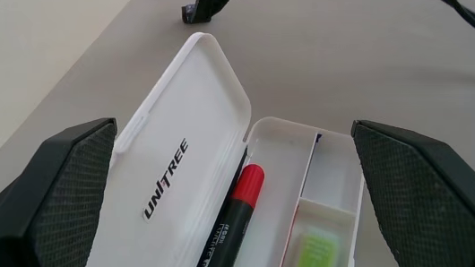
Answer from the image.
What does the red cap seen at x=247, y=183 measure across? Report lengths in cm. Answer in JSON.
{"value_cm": 1.6}

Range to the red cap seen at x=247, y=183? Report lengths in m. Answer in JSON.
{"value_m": 0.246}

